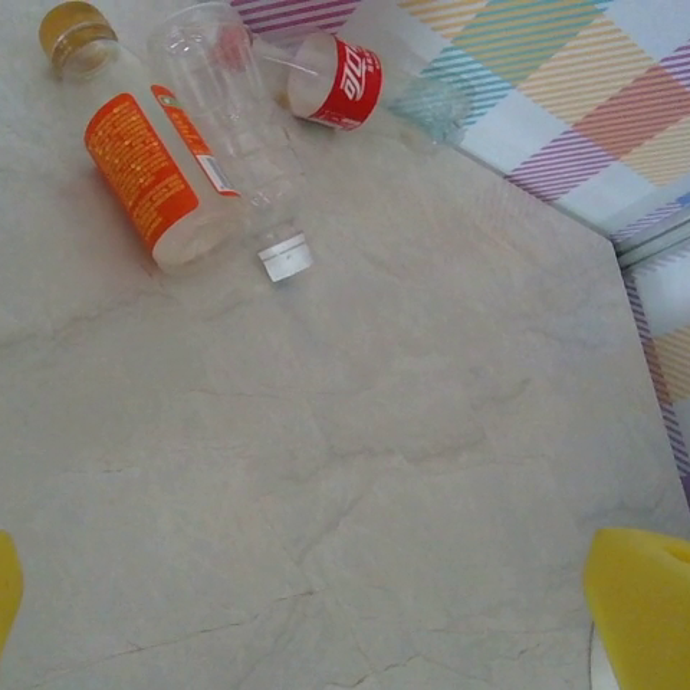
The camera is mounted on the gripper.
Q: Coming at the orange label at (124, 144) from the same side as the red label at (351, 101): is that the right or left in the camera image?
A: right
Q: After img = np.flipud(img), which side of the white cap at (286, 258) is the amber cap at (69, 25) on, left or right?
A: left
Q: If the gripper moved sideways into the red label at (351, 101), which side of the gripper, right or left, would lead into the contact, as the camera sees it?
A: right
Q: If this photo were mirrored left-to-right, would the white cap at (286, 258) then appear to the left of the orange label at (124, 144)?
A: yes
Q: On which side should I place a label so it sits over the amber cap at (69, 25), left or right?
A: left
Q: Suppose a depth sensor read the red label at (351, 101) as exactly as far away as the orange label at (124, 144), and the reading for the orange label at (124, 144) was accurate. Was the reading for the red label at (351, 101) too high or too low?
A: too low
